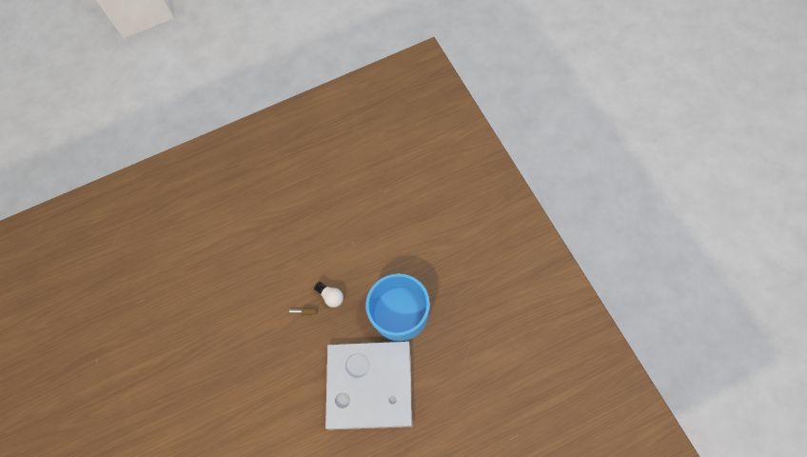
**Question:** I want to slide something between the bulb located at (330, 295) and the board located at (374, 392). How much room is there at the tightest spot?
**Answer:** 5.2 cm

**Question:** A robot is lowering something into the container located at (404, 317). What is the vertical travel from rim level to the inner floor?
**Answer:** 4.0 cm

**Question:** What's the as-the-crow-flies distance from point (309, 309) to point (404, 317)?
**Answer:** 12.9 cm

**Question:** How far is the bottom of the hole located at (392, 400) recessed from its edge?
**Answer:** 0.5 cm

